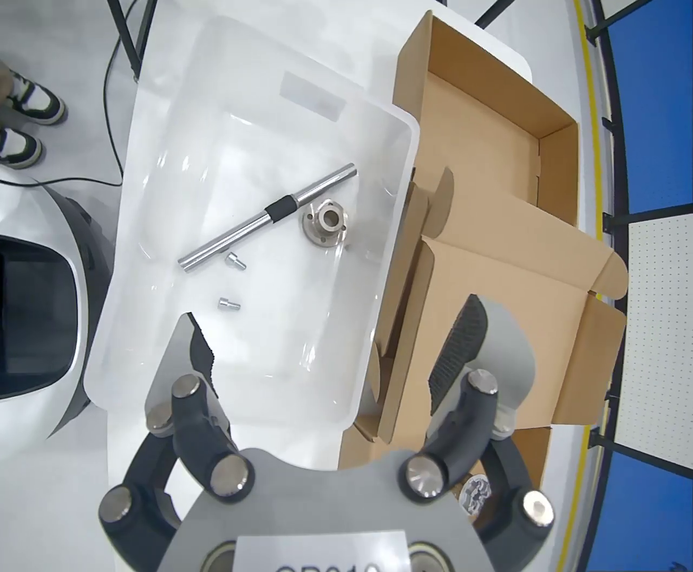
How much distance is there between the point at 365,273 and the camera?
0.260 metres

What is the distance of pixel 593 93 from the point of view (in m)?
1.637

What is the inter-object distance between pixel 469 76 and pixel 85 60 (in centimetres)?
113.7

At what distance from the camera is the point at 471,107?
0.405m

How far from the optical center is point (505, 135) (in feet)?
1.416

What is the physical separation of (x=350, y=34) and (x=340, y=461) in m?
0.557

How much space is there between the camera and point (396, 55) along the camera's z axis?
0.362 metres

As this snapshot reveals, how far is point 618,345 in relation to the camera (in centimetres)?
31.9

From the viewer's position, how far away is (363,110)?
0.792 feet

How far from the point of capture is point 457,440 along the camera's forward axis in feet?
0.211

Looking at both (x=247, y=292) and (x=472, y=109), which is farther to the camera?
(x=472, y=109)

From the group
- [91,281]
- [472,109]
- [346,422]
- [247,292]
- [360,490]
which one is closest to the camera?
[360,490]

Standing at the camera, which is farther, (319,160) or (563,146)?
(563,146)

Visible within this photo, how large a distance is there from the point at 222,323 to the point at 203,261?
0.220 ft

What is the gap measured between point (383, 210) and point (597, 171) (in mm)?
2237

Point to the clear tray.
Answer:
[161, 134]

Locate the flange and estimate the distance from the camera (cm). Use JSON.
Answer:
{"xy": [324, 222], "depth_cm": 28.9}

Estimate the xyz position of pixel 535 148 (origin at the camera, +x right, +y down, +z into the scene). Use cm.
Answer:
(35.9, -24.8, 45.9)

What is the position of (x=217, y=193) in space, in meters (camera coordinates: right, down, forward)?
(-0.132, -0.094, 0.271)

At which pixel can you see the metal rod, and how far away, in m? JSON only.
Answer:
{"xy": [267, 216], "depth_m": 0.281}
